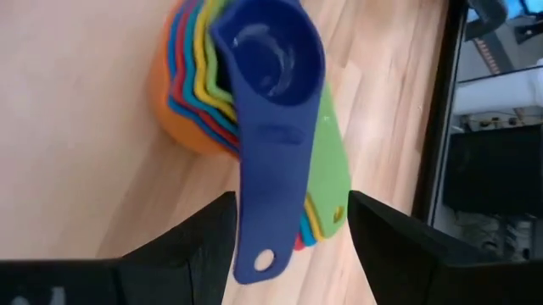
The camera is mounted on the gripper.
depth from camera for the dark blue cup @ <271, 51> 13.1 centimetres
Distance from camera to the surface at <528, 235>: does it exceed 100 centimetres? yes
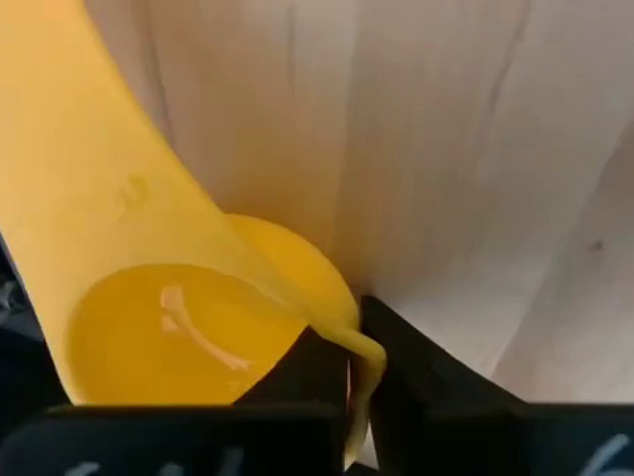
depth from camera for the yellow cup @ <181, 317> 10.5 centimetres
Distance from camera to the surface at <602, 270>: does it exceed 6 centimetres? yes
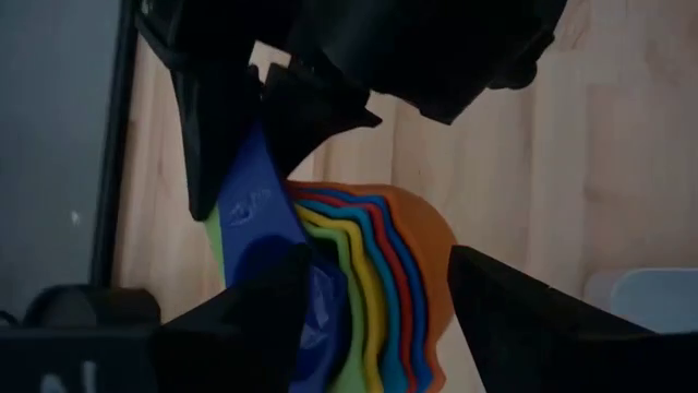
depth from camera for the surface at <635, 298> 25.9 centimetres
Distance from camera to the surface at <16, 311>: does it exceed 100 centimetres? no
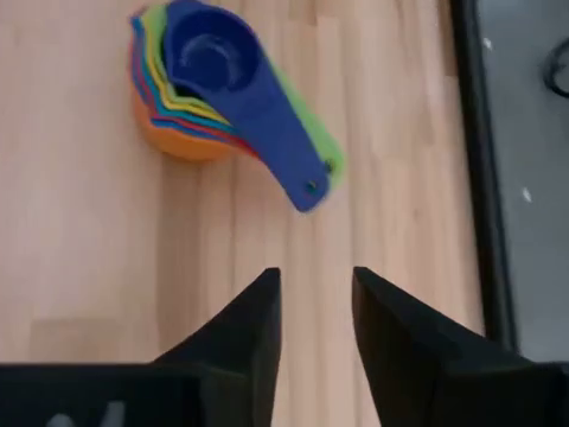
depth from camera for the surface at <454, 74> 38.0 centimetres
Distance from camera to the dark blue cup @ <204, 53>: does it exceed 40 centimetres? no
